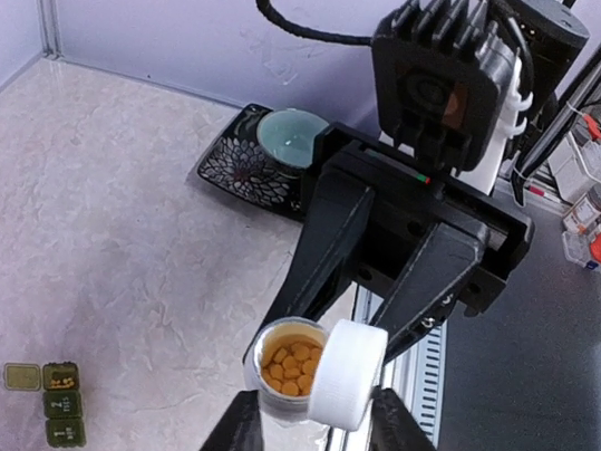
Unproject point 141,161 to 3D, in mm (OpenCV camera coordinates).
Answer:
(-235, -93, 544)

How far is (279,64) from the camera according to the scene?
2.165 feet

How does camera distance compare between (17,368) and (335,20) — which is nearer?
(17,368)

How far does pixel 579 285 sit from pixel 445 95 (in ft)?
2.302

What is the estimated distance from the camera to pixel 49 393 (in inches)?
12.47

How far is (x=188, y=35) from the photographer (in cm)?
64.7

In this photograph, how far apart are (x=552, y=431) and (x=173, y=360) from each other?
1.664 feet

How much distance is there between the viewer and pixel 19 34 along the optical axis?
583mm

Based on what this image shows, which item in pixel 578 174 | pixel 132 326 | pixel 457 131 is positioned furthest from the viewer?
pixel 578 174

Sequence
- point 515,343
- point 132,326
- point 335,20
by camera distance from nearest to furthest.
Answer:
point 132,326 → point 515,343 → point 335,20

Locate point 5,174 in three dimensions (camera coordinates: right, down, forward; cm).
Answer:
(-44.4, -7.1, 47.3)

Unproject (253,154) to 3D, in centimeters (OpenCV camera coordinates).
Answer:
(-7.0, -10.5, 57.9)

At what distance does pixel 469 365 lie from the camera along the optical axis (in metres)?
0.462

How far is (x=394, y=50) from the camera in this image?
8.5cm

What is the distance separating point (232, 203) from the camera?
1.761ft

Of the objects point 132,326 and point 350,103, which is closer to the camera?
point 132,326

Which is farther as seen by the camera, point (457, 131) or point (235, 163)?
point (235, 163)

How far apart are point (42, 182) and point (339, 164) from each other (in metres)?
0.511

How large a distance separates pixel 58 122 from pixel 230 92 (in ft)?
1.086

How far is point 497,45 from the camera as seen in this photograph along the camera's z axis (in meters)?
0.075

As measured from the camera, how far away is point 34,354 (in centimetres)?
35.5

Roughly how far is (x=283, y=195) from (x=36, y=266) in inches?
13.66

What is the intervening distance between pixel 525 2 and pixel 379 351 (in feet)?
0.503
